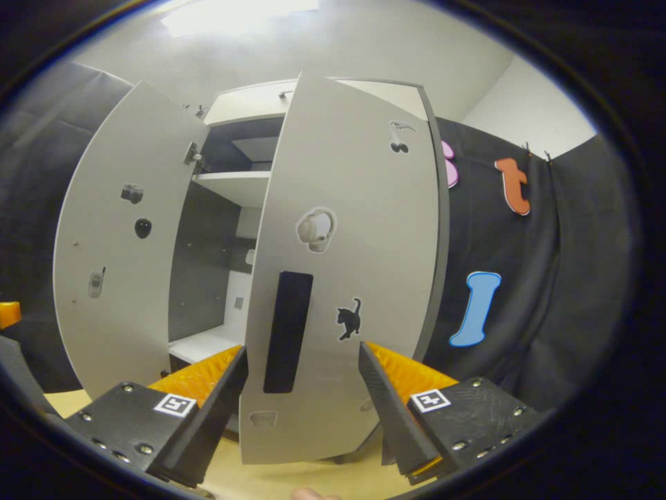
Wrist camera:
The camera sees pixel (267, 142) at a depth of 494 millimetres.
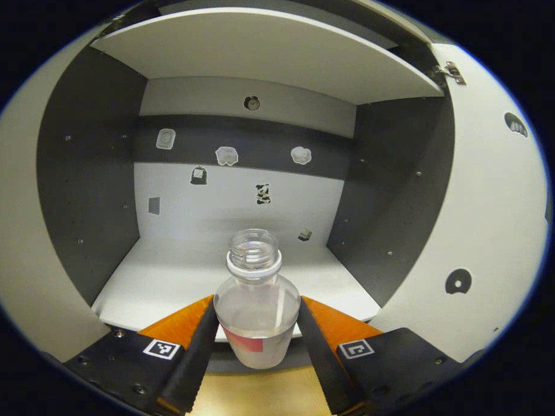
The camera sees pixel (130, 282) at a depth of 231 millimetres.
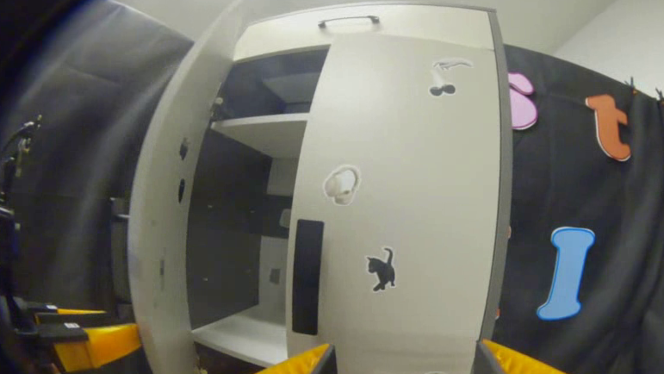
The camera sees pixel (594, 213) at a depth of 480 millimetres.
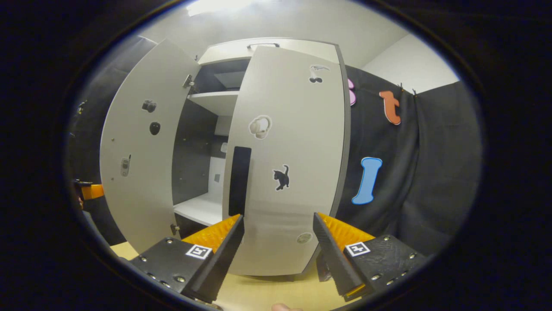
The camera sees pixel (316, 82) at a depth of 256 millimetres.
